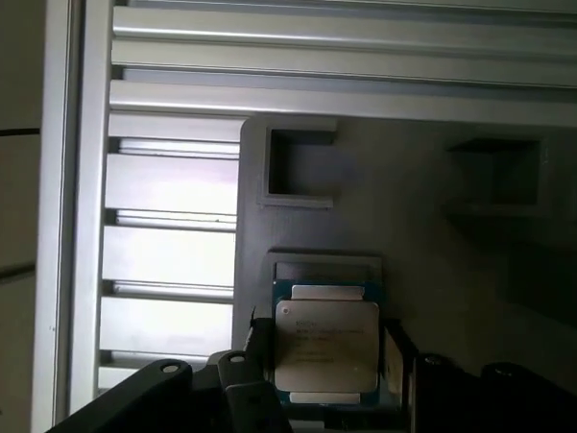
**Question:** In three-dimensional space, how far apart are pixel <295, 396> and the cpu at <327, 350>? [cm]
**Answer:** 2.3 centimetres.

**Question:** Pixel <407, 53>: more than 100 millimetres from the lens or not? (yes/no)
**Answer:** Yes.

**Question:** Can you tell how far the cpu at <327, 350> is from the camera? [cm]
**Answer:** 15.4 centimetres.

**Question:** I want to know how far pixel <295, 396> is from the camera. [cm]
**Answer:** 15.5 centimetres.

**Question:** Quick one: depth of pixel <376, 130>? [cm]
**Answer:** 19.9 centimetres.

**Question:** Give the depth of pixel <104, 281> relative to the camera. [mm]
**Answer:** 213 millimetres.

